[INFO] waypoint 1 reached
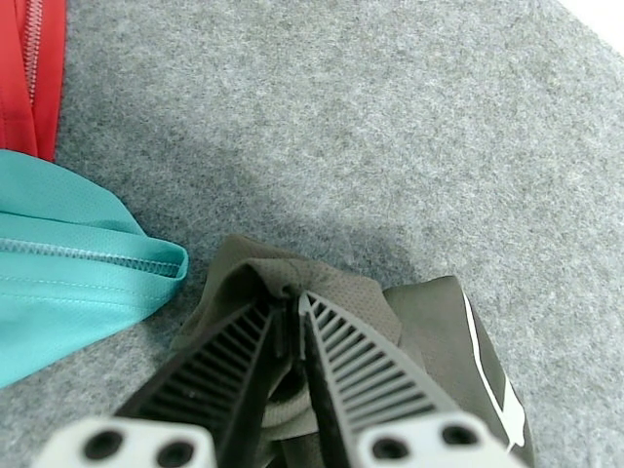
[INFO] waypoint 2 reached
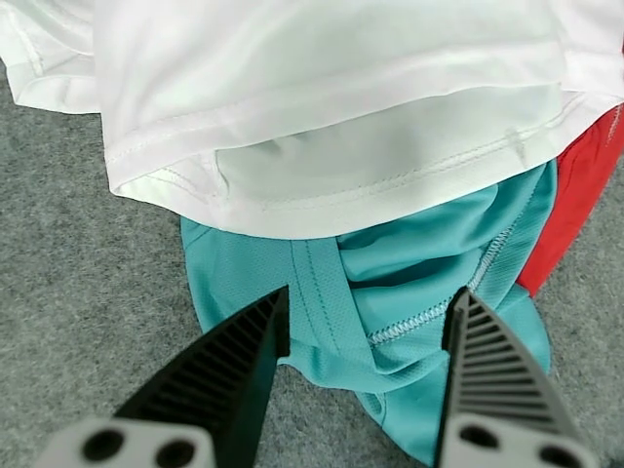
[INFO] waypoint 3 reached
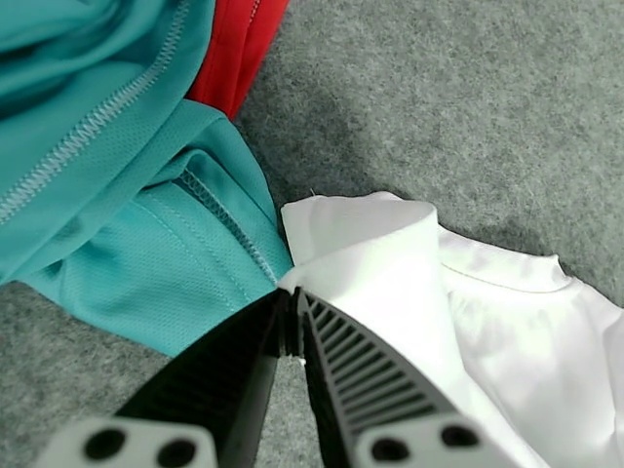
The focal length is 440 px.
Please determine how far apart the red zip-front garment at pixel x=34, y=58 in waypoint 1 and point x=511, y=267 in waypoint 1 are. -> ~9.8 inches
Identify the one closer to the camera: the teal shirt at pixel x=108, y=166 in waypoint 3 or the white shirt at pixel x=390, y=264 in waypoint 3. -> The teal shirt
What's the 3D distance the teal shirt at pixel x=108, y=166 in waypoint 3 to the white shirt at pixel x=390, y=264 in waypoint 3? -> ~3.9 inches
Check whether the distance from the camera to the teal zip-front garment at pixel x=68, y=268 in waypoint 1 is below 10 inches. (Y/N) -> Y
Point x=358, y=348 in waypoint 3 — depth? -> ~4.1 inches
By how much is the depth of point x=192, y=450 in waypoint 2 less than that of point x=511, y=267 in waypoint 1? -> 6.6 inches
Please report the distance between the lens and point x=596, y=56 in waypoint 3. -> ~9.6 inches
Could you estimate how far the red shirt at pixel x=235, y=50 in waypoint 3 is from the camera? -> ~6.8 inches
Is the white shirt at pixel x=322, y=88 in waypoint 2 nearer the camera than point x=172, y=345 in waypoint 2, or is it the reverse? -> The white shirt at pixel x=322, y=88 in waypoint 2
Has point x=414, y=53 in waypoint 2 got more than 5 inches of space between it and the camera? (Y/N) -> Y
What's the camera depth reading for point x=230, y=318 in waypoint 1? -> ~4.6 inches
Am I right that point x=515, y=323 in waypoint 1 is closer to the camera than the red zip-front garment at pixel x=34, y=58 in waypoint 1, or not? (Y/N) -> N
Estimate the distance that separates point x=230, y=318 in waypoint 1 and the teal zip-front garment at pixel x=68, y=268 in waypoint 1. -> ~3.4 inches
